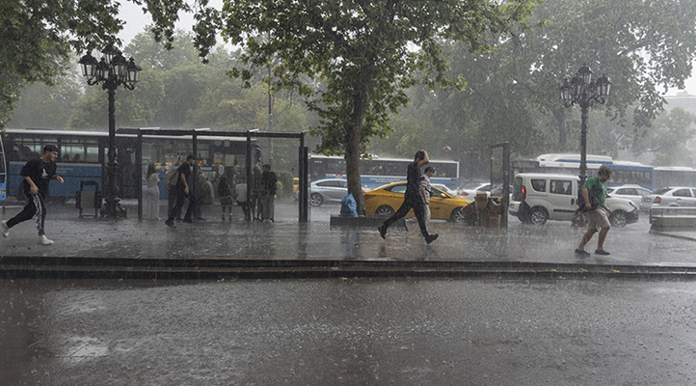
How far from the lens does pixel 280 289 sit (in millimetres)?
7402

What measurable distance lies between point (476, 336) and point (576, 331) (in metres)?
1.06

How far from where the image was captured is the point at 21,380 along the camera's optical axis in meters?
3.93

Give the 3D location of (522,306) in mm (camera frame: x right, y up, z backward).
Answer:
(2058, -1332, -6605)

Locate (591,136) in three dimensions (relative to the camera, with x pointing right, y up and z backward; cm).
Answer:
(2286, 530, -5275)

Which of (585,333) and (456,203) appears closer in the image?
(585,333)

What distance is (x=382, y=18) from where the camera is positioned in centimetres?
1434

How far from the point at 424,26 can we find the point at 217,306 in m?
10.8

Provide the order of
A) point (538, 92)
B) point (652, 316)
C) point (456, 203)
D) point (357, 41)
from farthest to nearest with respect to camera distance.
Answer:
point (538, 92), point (456, 203), point (357, 41), point (652, 316)

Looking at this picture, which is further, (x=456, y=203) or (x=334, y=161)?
(x=334, y=161)

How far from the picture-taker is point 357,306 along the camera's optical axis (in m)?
6.43

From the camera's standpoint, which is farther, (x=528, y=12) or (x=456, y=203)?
(x=456, y=203)

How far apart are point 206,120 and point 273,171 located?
38.7 m

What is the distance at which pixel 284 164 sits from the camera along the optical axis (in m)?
31.5

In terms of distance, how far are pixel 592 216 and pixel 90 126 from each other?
47.6 meters

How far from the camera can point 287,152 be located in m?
36.9

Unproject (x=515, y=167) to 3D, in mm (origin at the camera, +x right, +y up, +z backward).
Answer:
(10637, 1625, -35719)

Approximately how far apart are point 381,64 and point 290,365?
37.9 ft

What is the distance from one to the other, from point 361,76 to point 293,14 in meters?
2.39

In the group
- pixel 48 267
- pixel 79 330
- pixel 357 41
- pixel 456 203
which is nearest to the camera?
pixel 79 330

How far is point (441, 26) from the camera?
1536cm

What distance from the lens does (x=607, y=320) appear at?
5.97m

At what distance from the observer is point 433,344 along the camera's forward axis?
16.3ft
